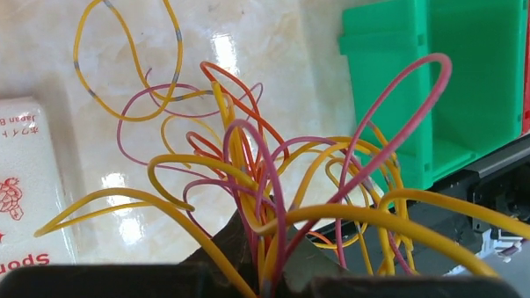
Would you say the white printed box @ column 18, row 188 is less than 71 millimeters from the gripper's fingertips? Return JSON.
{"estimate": false}
